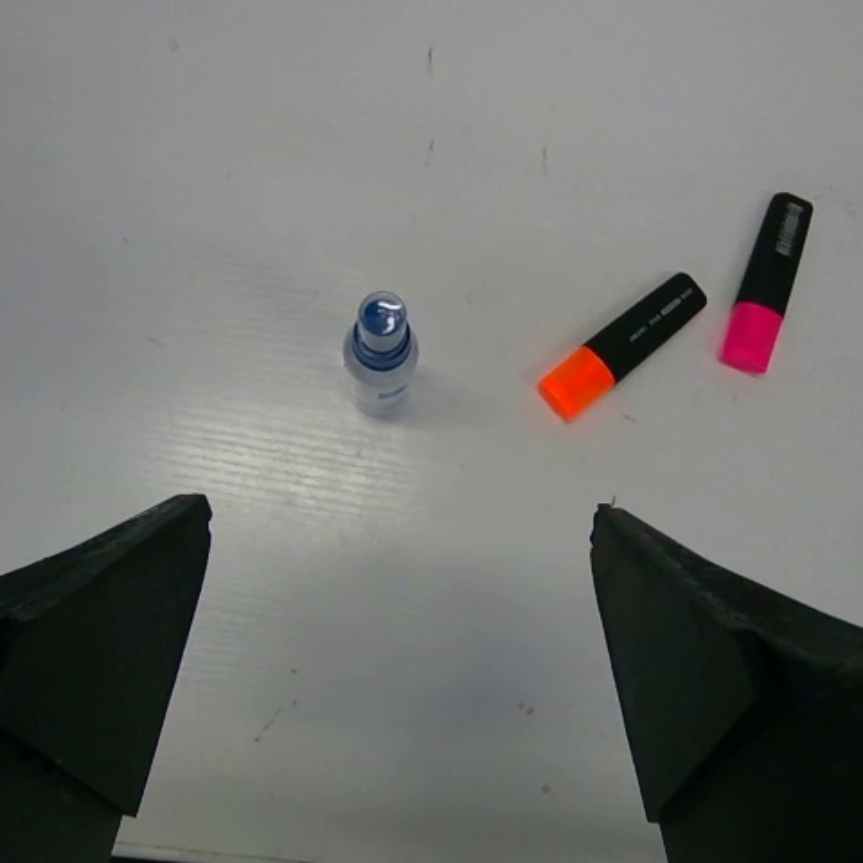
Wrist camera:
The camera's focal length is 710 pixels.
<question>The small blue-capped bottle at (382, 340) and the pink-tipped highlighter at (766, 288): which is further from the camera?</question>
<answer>pink-tipped highlighter</answer>
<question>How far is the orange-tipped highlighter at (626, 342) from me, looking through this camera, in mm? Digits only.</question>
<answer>369</answer>
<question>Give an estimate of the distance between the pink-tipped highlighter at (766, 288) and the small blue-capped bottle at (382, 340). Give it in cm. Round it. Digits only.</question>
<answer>24</answer>
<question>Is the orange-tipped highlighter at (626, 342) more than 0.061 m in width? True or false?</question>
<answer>false</answer>
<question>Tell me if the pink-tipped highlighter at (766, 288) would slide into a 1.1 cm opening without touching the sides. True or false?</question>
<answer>false</answer>
